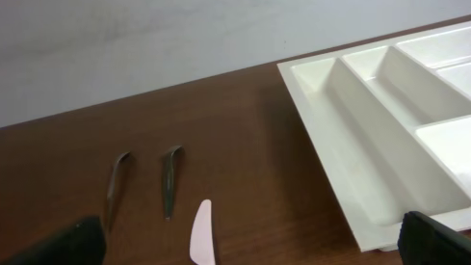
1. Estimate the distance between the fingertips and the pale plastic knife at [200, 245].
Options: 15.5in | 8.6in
8.6in
